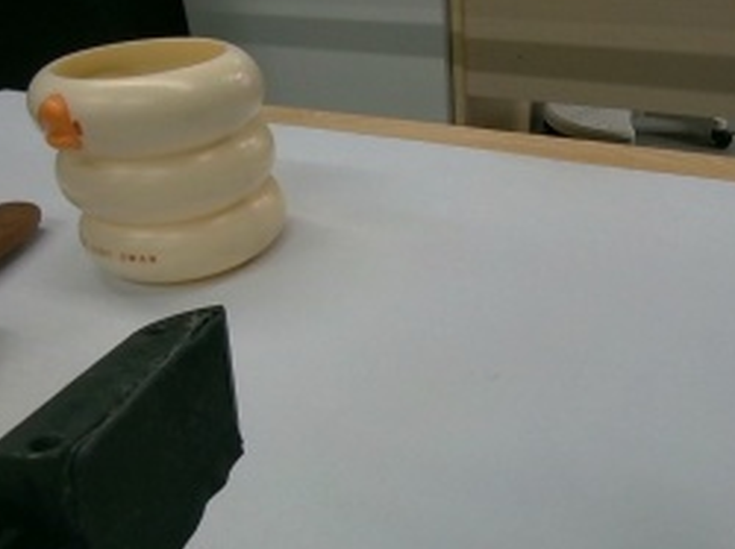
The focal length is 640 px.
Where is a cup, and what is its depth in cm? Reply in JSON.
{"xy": [157, 157], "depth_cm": 27.9}
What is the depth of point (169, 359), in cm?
7.8
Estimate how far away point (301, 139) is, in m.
0.484
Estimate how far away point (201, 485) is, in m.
0.084
